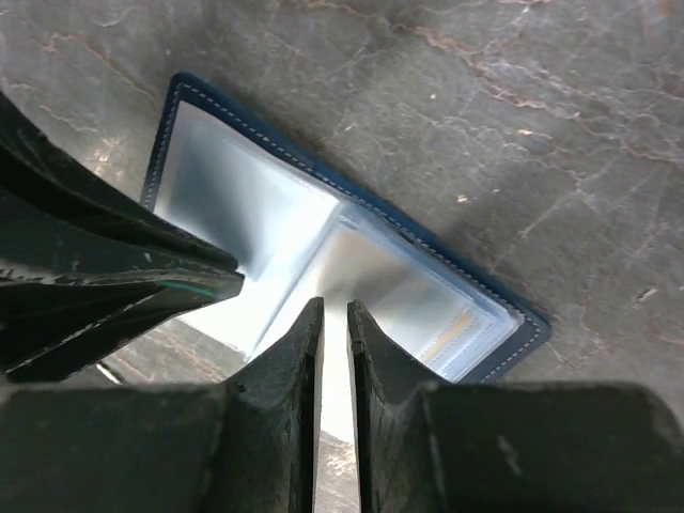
> Is pixel (295, 56) nearer the camera than pixel (203, 376), or is it the reverse?
A. pixel (203, 376)
B. pixel (295, 56)
B
> camera to pixel (294, 83) distance pls
A. 9.1 in
B. 5.5 in
C. 15.0 in
D. 24.7 in
B
> Say whether pixel (96, 168) is located less than 4 in from the camera that shot this.
A. Yes
B. No
B
> Which one is closer to the lens, pixel (60, 218) or pixel (91, 64), in this image?
A. pixel (91, 64)
B. pixel (60, 218)
B
